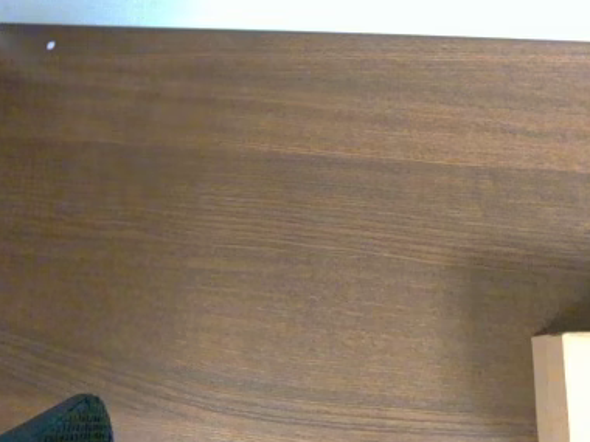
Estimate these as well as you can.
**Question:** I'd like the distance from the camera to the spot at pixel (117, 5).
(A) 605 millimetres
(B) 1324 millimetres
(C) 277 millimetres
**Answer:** A

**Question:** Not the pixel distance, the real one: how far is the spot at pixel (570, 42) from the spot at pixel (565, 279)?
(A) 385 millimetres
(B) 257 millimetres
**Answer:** B

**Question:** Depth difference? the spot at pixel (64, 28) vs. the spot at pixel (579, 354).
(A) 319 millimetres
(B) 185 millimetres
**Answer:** A

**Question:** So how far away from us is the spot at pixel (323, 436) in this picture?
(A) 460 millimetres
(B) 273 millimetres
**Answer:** A

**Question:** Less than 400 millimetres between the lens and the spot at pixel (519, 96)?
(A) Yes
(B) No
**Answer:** B

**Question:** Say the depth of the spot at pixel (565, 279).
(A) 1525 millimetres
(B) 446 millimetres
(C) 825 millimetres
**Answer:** B

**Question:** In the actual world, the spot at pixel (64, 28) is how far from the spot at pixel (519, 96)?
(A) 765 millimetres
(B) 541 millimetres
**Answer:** B

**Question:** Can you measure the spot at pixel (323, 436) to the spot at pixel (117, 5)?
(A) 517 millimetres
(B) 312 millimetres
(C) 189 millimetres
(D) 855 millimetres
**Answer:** A

